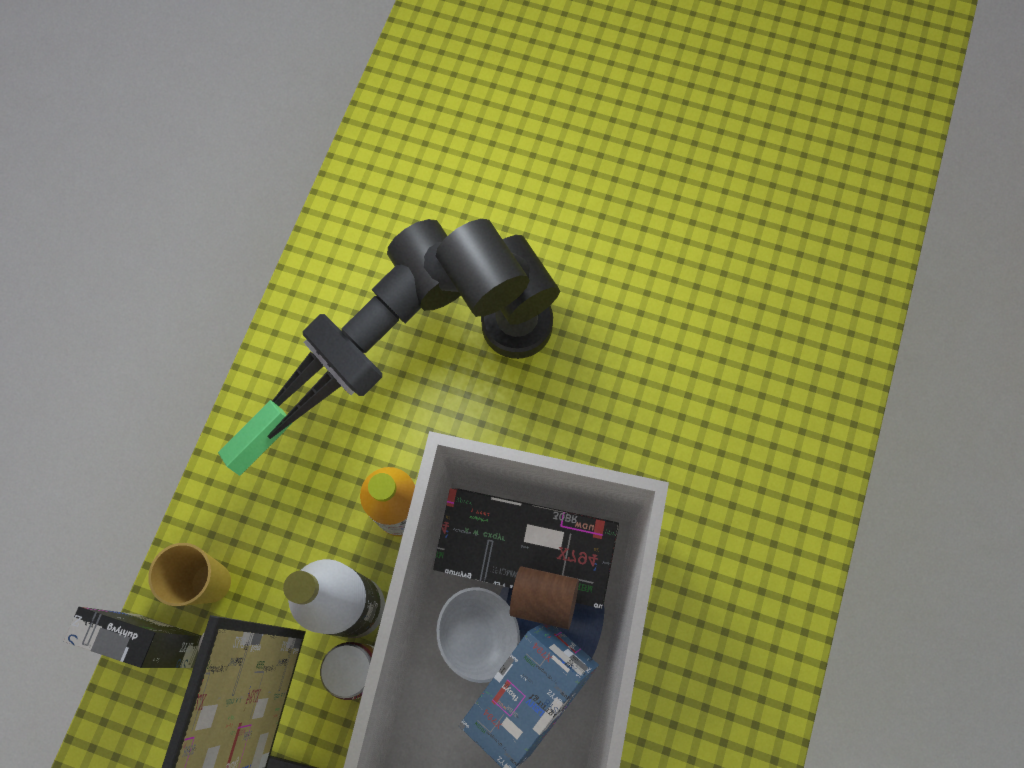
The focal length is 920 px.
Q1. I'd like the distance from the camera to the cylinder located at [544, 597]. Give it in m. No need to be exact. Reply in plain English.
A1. Estimated at 0.96 m.

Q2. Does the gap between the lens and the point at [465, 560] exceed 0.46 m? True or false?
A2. true

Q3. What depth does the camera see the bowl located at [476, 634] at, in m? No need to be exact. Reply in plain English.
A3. Looks like 1.02 m.

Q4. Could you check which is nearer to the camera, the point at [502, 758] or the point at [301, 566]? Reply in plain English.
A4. The nearer one is the point at [502, 758].

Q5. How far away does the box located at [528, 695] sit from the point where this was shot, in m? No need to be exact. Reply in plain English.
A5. I'd estimate 0.93 m.

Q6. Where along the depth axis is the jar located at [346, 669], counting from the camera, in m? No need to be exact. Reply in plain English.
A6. Estimated at 1.02 m.

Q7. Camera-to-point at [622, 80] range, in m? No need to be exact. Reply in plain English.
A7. 1.37 m, roughly.

